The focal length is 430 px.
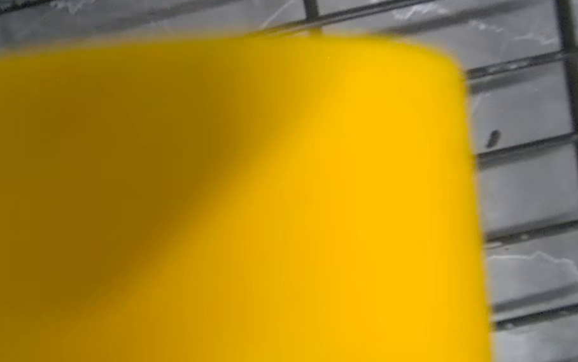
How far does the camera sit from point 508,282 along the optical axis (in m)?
0.187

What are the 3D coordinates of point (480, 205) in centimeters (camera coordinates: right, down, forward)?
(6.9, 1.0, 18.7)

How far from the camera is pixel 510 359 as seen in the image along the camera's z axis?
185mm

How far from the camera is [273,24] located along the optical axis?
167 millimetres

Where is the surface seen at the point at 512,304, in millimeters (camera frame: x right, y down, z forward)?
(81, 46, 187)

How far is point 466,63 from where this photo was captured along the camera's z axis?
18.6 cm

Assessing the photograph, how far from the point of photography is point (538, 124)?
192 millimetres

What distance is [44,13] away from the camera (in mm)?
145

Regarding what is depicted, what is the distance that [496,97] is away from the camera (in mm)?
189

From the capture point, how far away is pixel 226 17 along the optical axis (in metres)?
0.163

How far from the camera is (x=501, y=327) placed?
18.3 cm

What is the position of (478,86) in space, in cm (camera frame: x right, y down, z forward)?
(6.7, -3.2, 18.7)
